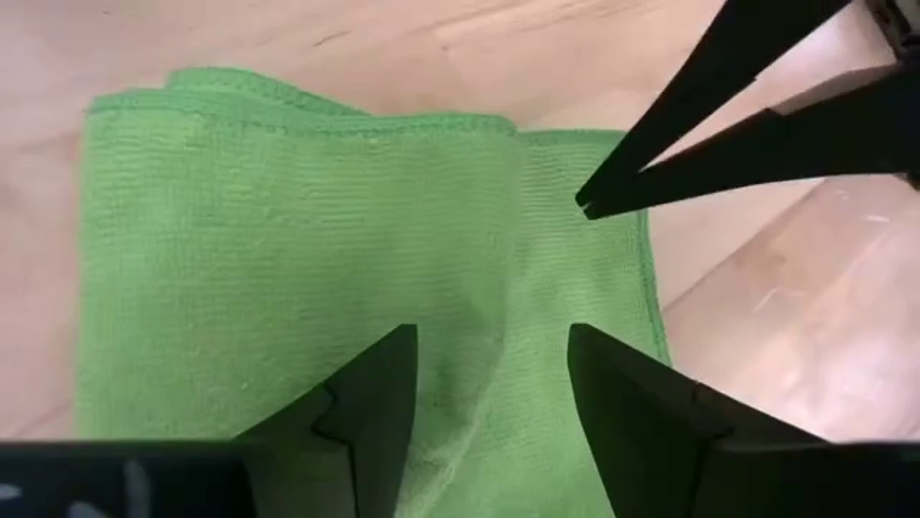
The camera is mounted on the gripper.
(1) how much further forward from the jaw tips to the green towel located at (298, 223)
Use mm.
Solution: 26 mm
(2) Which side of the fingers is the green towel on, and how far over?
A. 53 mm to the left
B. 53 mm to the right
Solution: A. 53 mm to the left
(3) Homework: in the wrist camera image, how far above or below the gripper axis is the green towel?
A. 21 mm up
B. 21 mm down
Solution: A. 21 mm up
